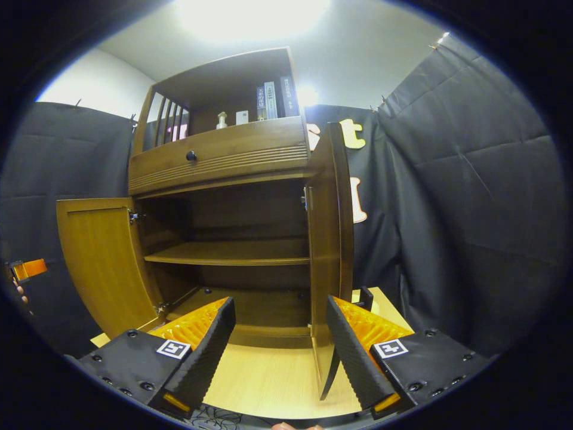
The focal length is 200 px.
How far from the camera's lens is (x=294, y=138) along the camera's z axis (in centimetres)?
40.5

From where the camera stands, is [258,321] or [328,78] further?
[328,78]

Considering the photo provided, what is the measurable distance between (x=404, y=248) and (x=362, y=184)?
19.87 inches

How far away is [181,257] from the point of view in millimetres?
496

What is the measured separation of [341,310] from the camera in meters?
0.116

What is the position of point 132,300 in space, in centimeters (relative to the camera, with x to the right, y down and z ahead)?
(-48.4, 30.2, 39.2)

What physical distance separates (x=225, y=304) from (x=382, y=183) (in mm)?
1201

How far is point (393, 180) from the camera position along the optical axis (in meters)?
1.021

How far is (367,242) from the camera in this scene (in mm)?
1086

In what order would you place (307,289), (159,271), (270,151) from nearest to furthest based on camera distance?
1. (270,151)
2. (159,271)
3. (307,289)

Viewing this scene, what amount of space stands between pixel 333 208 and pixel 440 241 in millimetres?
870

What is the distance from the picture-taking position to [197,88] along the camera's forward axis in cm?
58.6

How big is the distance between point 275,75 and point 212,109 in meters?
0.399

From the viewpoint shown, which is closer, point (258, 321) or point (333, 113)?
point (258, 321)

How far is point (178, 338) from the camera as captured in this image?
72 mm

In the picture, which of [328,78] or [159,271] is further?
[328,78]

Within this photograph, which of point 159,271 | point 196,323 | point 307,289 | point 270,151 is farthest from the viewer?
point 307,289

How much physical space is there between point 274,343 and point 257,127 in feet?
2.480

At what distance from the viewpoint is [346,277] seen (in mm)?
145

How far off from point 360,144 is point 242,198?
885 mm

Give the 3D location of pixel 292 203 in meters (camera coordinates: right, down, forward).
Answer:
(0.026, -0.051, 0.774)

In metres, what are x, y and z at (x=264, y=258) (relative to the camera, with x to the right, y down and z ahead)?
(-0.058, 0.128, 0.484)

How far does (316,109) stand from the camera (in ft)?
3.818
